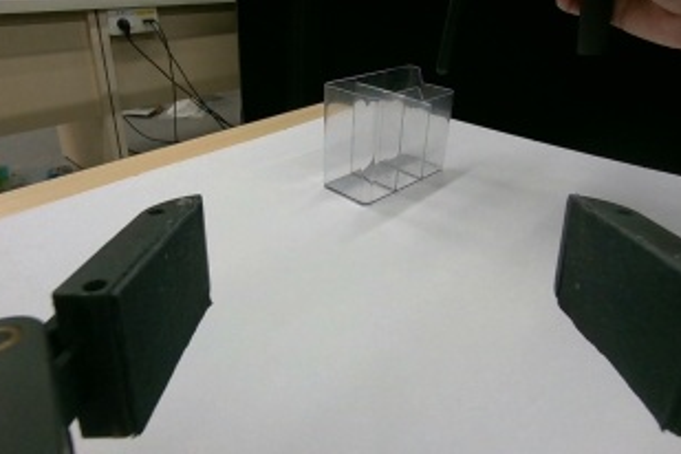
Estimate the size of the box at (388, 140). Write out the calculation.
Physical span ≈ 12.6 cm
Edge pixels: (388, 69), (388, 192)
Apparent span = 192 − 69 = 123 px
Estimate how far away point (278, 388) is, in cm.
25.0
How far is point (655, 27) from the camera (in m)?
0.359
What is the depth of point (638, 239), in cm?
8.1
